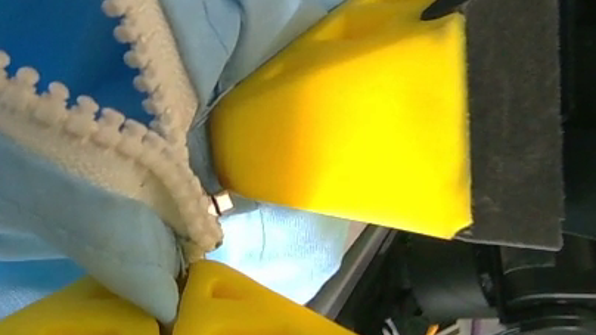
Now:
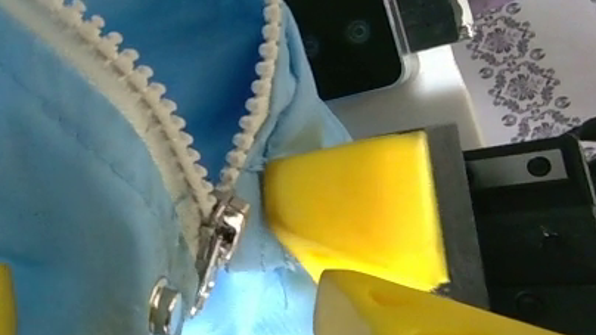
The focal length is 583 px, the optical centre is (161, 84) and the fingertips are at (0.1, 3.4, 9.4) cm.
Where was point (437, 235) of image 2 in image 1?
[462, 167]
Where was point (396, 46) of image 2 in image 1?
out of view
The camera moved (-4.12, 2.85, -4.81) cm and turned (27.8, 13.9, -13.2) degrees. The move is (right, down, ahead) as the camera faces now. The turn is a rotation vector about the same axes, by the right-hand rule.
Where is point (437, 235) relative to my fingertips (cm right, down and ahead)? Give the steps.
In image 1: (462, 167)
Lens distortion: small
Without the rotation = (462, 167) rotated by (-27.8, -13.9, 13.2) degrees = (282, 545)
Shift in y = 545 - 235 = 310 px
Pixels from centre = 545 - 84 = 461 px
Depth = (focal length * move down - pixels from centre * move ahead) / shift = (583 * 2.85 - 461 * (-4.81)) / 310 = (1661.55 - (-2217.41)) / 310 = 3878.96 / 310 = 12.5 cm
Right of the camera = (x - centre x) * depth / focal length = (437 - 161) * 12.5 / 583 = 5.9 cm
Down from the camera = (y - centre y) * depth / focal length = (235 - 84) * 12.5 / 583 = 3.2 cm
From the fingertips = (right, down, depth) - fingertips = (5.9, 3.2, 12.5) - (0.1, 3.4, 9.4) = (5.8, -0.2, 3.1) cm
Between the fingers? no
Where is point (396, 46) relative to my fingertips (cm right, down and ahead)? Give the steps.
In image 1: out of view, so can't triangulate
Depth ≈ 20.0 cm
Right of the camera = (x - centre x) * depth / focal length = (396 - 161) * 20.0 / 583 = 8.1 cm
Down from the camera = (y - centre y) * depth / focal length = (46 - 84) * 20.0 / 583 = -1.3 cm
From the fingertips = (right, down, depth) - fingertips = (8.1, -1.3, 20.0) - (0.1, 3.4, 9.4) = (8.0, -4.7, 10.6) cm
Between the fingers? no
